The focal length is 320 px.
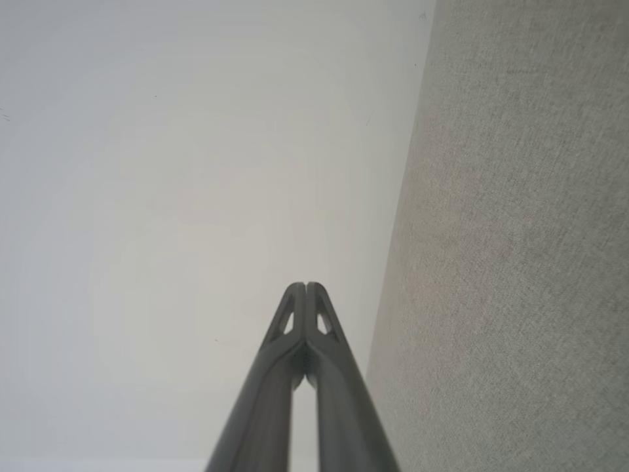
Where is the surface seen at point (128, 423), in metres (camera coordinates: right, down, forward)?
(-0.410, 0.415, 0.689)

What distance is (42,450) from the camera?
0.69 m

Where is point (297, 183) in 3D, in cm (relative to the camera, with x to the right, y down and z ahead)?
(-2.9, -8.8, 54.1)

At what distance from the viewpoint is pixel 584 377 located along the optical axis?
14.0cm

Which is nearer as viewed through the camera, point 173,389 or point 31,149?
point 31,149

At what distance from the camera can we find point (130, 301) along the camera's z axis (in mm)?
581

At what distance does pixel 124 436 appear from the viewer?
0.70 m

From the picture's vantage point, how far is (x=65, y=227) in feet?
1.69

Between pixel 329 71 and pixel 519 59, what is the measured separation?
1.165ft

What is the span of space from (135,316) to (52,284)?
0.498 feet

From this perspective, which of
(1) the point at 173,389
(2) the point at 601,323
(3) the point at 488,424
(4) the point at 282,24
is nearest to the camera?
(2) the point at 601,323

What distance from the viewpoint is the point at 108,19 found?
415mm

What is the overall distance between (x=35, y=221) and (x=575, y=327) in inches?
26.67

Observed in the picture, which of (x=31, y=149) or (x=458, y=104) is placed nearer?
(x=458, y=104)

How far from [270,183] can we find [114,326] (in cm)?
40.6

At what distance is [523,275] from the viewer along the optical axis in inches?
6.88

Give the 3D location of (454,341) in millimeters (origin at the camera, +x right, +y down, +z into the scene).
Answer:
(103, 78, 242)

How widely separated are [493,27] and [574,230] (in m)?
0.14

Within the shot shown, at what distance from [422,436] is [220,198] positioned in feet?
1.40

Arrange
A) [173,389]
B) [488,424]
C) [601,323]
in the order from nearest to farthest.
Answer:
[601,323], [488,424], [173,389]

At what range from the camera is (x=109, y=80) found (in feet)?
1.45

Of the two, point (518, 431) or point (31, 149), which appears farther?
point (31, 149)

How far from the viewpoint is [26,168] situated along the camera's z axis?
18.48 inches
